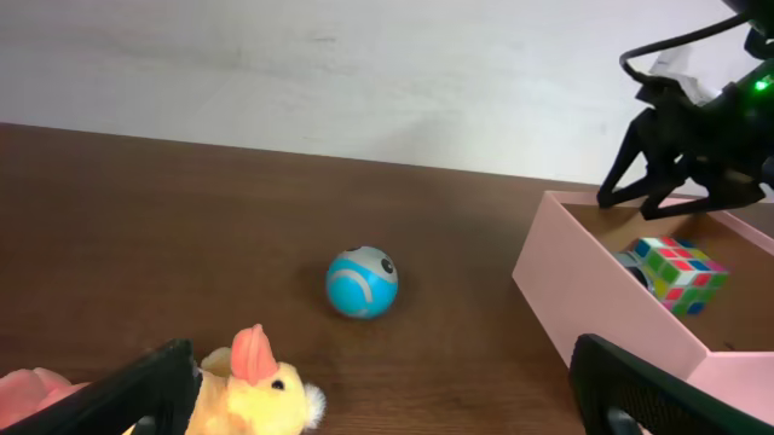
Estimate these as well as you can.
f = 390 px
After a horizontal mirror of the image, is the yellow plush duck located at (256, 400) found to the left or right of the colour cube located at (686, 276)?
right
A card covers exactly one half of the image, left or right. Which half must it be if the yellow plush duck located at (256, 400) is hidden?
left
If the blue ball located at (360, 282) started tipping sideways toward the colour cube located at (686, 276), which side of the blue ball located at (360, 282), right or left as the camera sees it, would need a brace?
right
If the image is revealed gradually from the bottom up, which of the yellow plush duck located at (256, 400) or the blue ball located at (360, 282) appears last?
the blue ball
If this photo were turned upside down, which would then appear higher in it: the blue ball located at (360, 282) or the yellow plush duck located at (256, 400)?
the yellow plush duck
